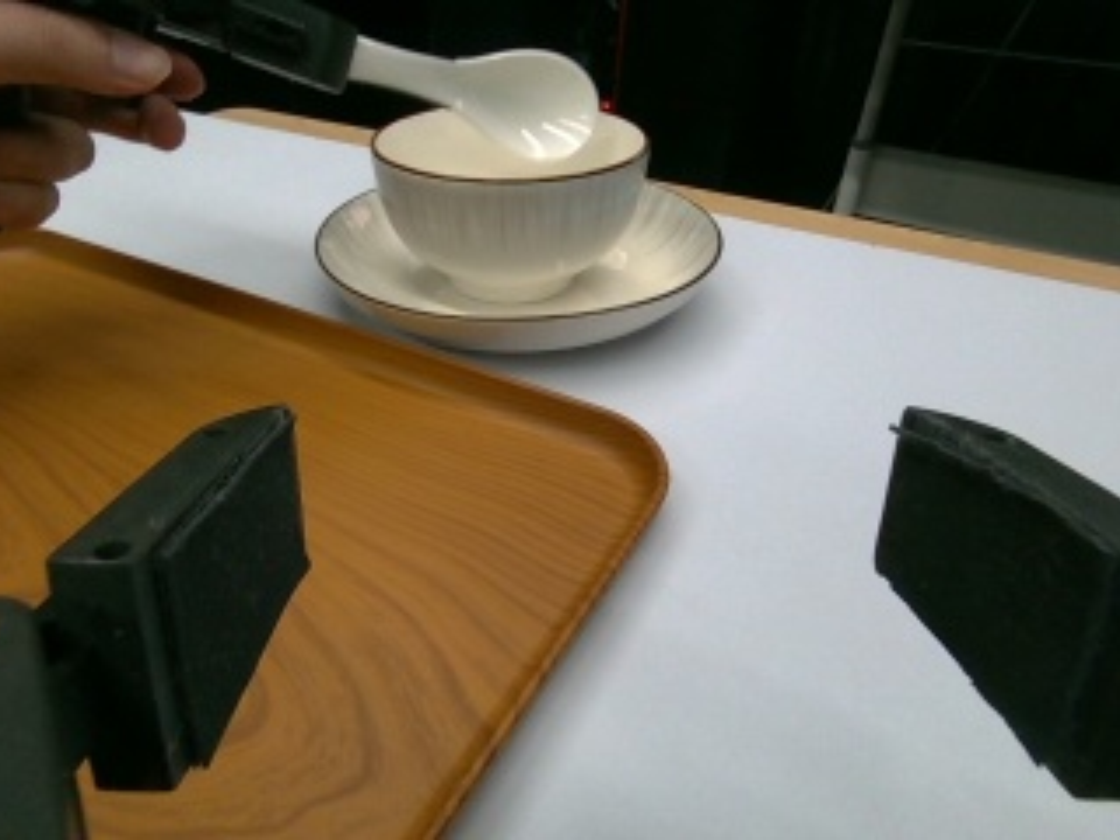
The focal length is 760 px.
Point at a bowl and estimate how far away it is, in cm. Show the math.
Pixel: (505, 218)
Opposite edges: (384, 202), (635, 213)
Size in pixels = √((635 − 384)² + (213 − 202)²) = 251 px
Real size ≈ 10.0 cm
Depth = focal length × real size ÷ size in pixels = 760 × 10.0 ÷ 251 = 30.3 cm
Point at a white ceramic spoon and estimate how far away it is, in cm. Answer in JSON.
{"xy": [523, 92], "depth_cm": 33.0}
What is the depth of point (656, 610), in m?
0.210
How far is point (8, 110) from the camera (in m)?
0.248
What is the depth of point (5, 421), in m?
0.266
